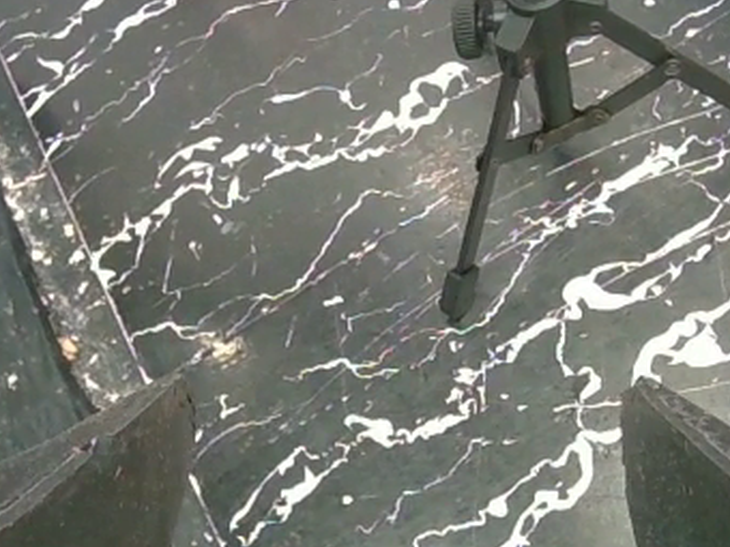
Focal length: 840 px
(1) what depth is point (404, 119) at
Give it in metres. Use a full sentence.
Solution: Point (404, 119) is at a depth of 0.399 metres.
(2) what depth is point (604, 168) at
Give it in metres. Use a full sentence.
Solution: Point (604, 168) is at a depth of 0.358 metres.
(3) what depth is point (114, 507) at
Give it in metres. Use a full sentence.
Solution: Point (114, 507) is at a depth of 0.112 metres.
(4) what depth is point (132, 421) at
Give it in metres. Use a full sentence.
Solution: Point (132, 421) is at a depth of 0.120 metres.
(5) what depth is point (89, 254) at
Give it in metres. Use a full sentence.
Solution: Point (89, 254) is at a depth of 0.424 metres.
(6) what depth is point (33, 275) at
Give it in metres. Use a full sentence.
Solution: Point (33, 275) is at a depth of 0.434 metres.
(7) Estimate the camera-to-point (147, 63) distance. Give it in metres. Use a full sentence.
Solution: The z-distance from the camera to point (147, 63) is 0.465 metres.
